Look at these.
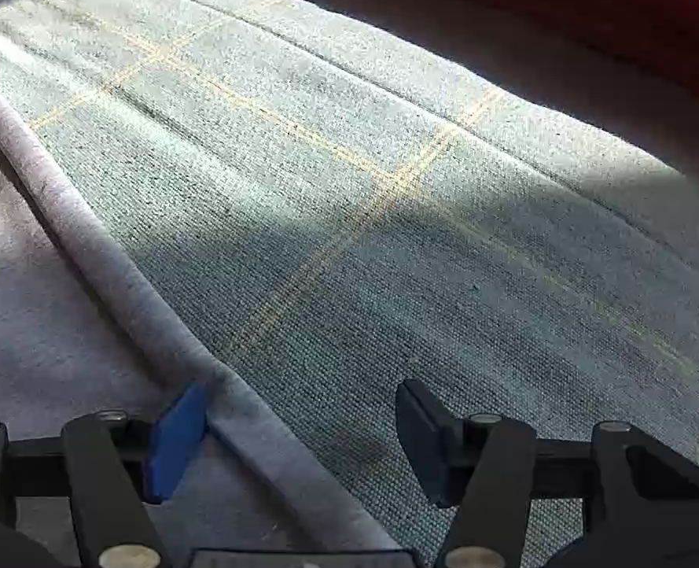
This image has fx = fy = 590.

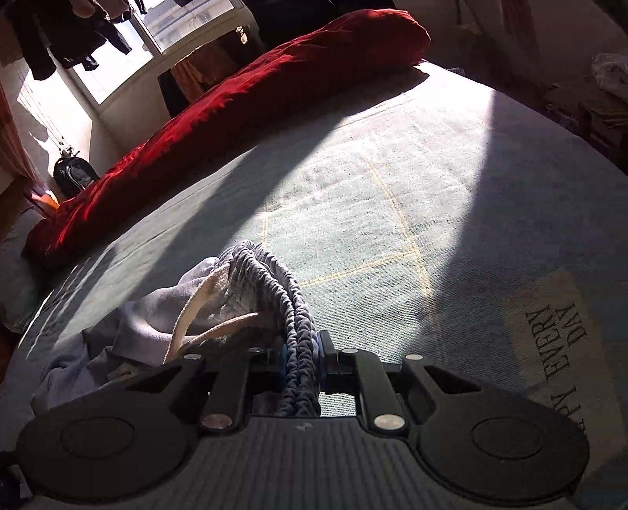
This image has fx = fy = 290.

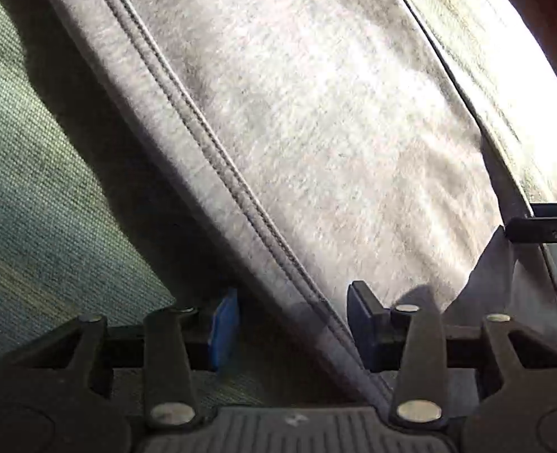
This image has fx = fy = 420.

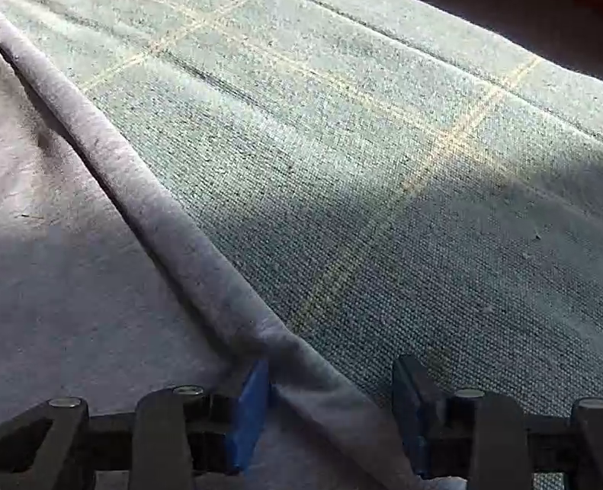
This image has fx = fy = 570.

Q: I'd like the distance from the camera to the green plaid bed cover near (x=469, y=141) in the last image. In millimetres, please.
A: Close to 227 mm.
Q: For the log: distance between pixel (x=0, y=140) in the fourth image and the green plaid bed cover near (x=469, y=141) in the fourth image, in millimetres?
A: It comes to 201 mm.
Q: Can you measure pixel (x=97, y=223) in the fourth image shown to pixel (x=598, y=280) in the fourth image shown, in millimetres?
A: The distance is about 175 mm.
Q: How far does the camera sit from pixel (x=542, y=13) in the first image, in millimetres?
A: About 357 mm.
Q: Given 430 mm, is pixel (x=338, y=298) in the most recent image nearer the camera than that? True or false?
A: True.
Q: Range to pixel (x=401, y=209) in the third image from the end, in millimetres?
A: Maybe 288 mm.
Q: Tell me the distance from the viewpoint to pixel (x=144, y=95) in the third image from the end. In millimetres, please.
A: 1847 mm, roughly.
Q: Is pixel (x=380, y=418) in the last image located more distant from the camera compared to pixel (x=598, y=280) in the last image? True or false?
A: False.
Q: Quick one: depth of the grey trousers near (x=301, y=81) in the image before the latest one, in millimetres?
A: Looks like 172 mm.
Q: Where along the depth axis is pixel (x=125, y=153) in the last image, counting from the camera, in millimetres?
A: Looks like 212 mm.
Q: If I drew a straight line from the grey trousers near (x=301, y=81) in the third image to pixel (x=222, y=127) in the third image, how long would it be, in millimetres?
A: 49 mm or so.
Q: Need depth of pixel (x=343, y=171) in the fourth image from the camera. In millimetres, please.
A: It's 212 mm away.
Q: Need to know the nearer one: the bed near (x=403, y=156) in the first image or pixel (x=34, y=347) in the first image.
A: The closer one is pixel (x=34, y=347) in the first image.
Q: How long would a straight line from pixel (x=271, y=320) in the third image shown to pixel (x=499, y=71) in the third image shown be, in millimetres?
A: Looks like 274 mm.
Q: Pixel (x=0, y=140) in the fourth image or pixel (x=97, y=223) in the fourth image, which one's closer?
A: Going with pixel (x=97, y=223) in the fourth image.
